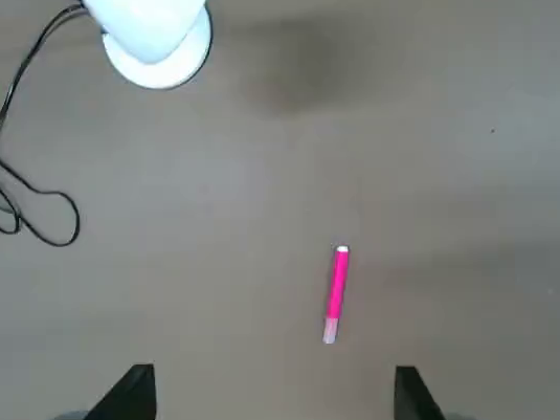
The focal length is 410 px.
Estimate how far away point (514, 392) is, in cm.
54.5
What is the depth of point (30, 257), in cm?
56.9
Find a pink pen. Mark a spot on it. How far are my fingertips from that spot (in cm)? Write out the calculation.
Where the fingertips would meet: at (277, 372), depth ≈ 15.6 cm
Pink pen: at (340, 266), depth ≈ 52.8 cm
Forward = object depth - fingertip depth = 52.8 - 15.6 = 37.2 cm
Right of the fingertips ≈ 6.2 cm
Down from the fingertips ≈ -1.7 cm
Straight-line distance = √(forward² + right² + down²) = √(37.2² + 6.2² + (-1.7)²) = 37.8 cm
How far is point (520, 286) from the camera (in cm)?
52.7
